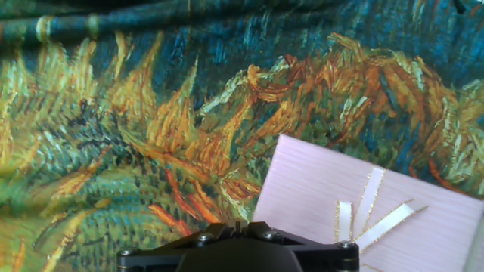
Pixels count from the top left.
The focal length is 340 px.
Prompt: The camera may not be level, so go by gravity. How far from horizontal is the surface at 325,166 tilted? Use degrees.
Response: 15 degrees

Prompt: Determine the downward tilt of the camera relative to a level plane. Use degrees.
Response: 85 degrees

